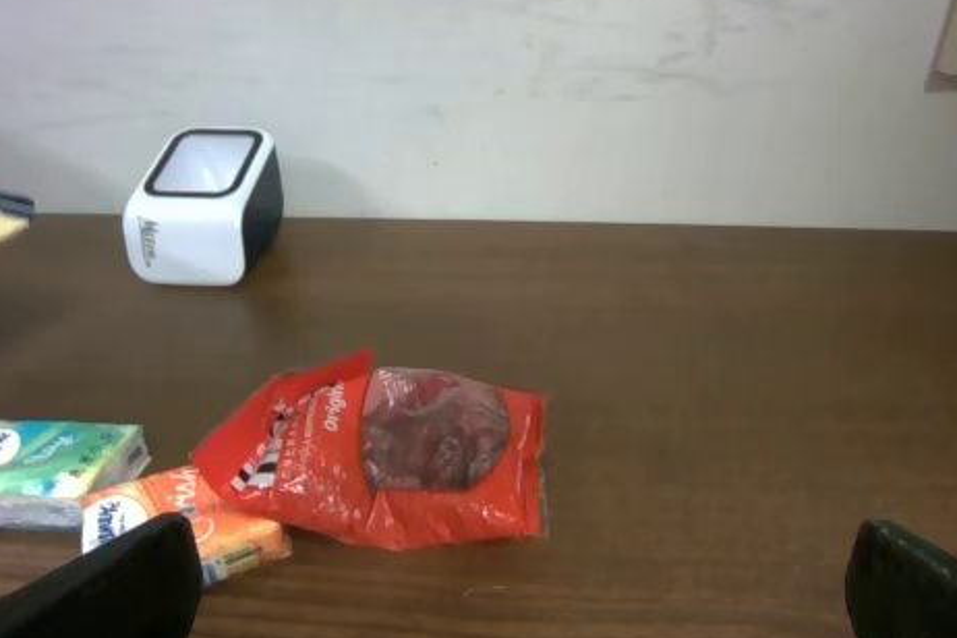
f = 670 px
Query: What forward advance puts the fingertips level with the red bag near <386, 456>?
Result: approximately 18.0 cm
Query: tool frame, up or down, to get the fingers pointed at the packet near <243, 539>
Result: down
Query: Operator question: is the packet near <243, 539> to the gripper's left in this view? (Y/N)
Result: Y
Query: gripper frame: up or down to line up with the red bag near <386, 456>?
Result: down
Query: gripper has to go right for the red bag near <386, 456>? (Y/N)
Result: N
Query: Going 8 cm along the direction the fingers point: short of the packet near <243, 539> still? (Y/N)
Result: Y
